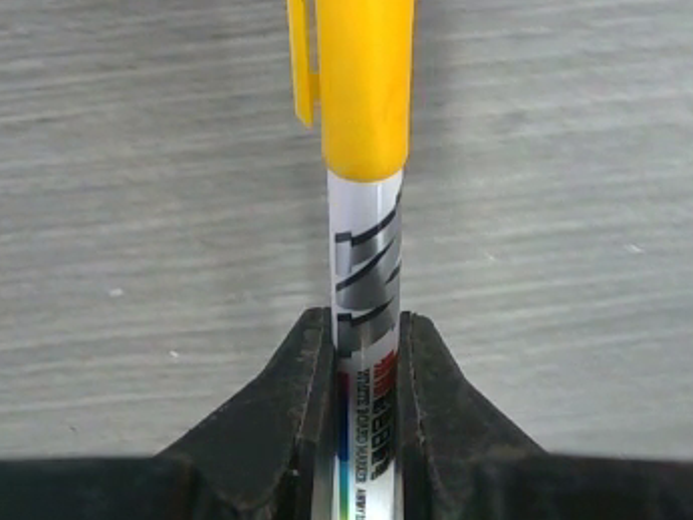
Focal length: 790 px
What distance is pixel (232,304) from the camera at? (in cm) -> 19.8 centimetres.
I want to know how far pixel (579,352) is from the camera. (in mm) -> 203 millimetres.
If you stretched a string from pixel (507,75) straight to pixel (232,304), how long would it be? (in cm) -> 8.6 centimetres.
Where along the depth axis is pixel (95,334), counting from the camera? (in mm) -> 203 millimetres.
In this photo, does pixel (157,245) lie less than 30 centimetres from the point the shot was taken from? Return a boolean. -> True
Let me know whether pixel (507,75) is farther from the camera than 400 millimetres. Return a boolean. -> False
